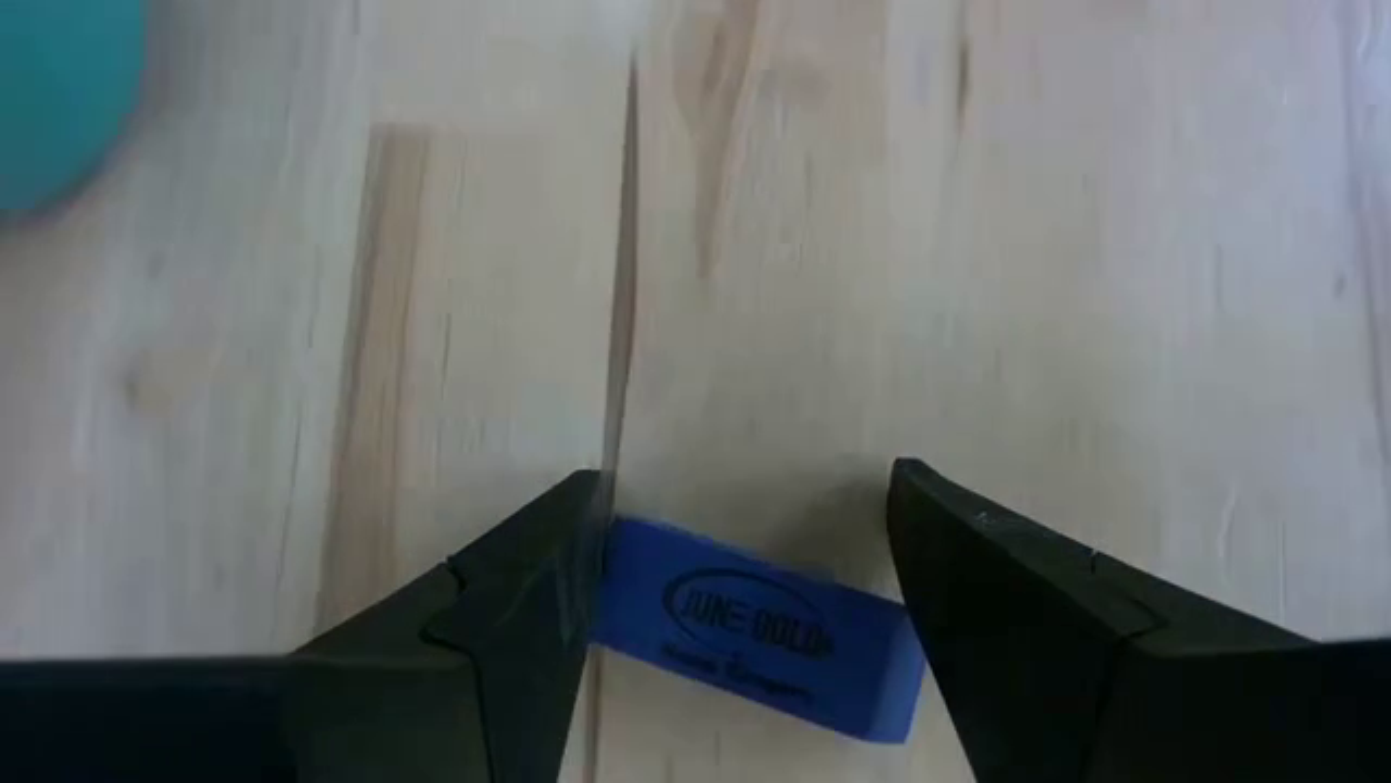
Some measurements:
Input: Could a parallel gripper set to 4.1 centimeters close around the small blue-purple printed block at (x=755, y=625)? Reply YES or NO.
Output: YES
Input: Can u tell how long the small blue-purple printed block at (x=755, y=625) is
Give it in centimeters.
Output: ~4.5 centimeters
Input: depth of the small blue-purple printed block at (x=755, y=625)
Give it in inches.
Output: ~3.8 inches
